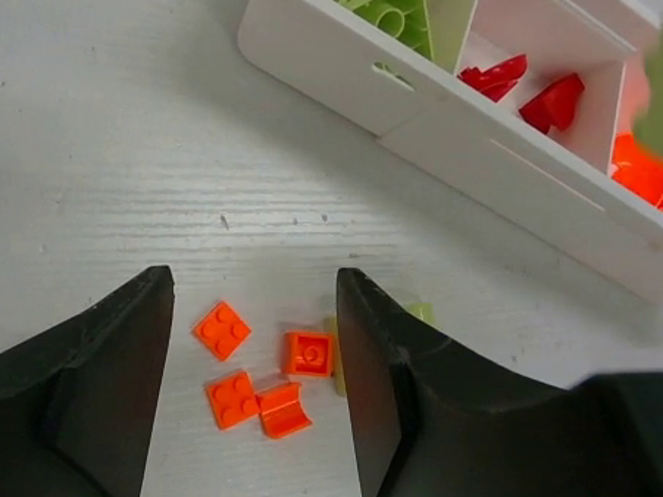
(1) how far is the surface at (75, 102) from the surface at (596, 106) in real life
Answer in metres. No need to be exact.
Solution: 0.24 m.
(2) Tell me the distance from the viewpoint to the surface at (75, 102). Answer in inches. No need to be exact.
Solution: 8 in.
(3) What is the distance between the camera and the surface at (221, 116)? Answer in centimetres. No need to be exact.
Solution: 23 cm.
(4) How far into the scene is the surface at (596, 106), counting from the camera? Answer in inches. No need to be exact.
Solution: 11 in.
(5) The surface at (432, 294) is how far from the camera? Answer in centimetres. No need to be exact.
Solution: 26 cm.
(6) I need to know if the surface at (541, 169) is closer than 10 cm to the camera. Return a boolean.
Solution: False
